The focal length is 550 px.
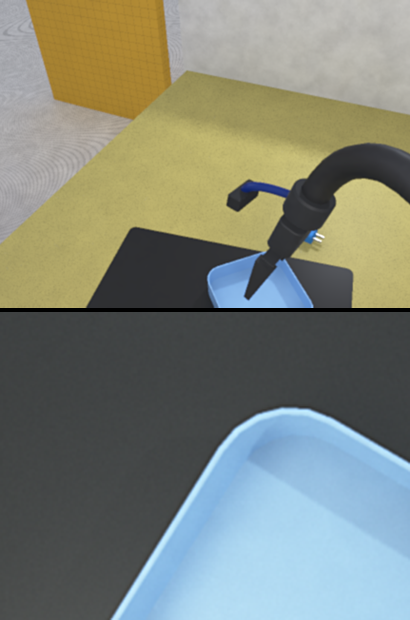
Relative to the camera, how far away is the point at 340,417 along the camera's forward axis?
8.76 inches

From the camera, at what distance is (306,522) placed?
0.216 metres

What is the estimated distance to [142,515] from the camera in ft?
0.780

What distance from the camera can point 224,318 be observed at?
0.243 meters

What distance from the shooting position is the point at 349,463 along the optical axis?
0.215 metres
